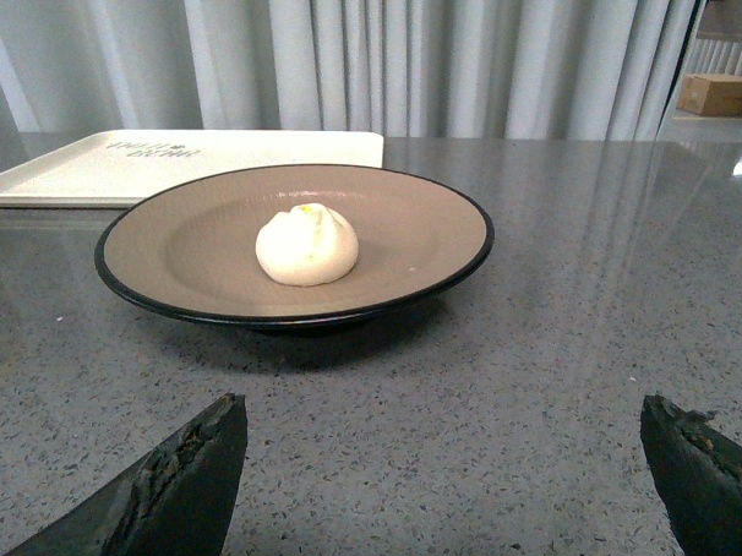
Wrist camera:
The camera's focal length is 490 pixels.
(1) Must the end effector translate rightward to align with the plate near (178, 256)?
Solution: No
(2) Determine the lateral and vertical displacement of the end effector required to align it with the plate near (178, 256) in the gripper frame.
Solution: 5.2 in to the left / 1.9 in down
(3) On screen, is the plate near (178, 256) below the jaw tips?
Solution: No
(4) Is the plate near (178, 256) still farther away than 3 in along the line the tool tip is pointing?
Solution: Yes
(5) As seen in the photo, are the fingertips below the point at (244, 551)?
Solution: No
